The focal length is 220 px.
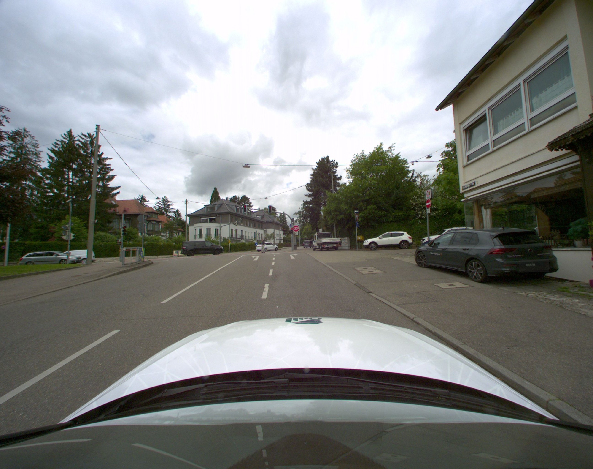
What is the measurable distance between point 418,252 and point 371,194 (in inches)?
595

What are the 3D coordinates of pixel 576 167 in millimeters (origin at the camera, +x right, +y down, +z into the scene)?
(6661, -1562, 5355)

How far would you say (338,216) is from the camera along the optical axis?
2484cm

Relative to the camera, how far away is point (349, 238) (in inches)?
1058

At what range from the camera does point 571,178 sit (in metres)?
5.88

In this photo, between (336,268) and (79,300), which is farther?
(336,268)

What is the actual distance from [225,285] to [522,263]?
7.94 m

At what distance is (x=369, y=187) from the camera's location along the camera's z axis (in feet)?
76.3

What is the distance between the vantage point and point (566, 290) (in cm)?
496

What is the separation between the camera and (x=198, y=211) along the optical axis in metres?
59.3

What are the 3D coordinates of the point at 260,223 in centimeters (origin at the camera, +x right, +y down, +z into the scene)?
(-1310, -318, 7246)

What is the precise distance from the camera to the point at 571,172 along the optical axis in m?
5.83

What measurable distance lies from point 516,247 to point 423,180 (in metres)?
17.7

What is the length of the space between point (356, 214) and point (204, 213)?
45.9 metres

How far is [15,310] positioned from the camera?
5.23 meters

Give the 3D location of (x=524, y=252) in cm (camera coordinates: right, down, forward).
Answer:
(560, 46, 555)

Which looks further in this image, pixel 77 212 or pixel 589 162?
pixel 77 212

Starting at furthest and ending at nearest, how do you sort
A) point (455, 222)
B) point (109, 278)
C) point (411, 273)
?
point (455, 222) → point (109, 278) → point (411, 273)

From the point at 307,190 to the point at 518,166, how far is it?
3371 centimetres

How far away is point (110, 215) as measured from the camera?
45751mm

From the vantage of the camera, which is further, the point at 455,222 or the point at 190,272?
the point at 455,222

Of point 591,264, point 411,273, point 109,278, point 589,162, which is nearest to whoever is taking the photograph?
point 591,264

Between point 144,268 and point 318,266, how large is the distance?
10508mm
